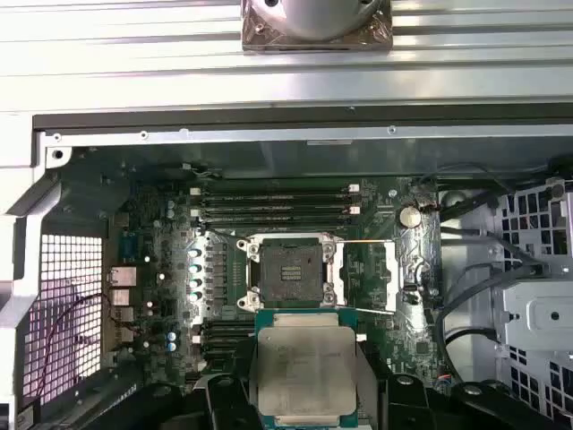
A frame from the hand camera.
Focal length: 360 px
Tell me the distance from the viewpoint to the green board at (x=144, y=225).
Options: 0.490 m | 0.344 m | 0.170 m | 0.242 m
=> 0.344 m
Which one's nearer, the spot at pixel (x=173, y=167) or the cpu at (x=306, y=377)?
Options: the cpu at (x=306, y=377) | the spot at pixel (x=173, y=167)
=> the cpu at (x=306, y=377)
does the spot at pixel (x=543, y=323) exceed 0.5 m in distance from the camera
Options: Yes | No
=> No
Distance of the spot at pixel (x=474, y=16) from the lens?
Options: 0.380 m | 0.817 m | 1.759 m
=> 0.380 m
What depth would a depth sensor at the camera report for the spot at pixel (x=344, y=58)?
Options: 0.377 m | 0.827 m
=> 0.377 m
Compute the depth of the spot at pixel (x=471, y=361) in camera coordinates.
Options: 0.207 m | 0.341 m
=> 0.341 m
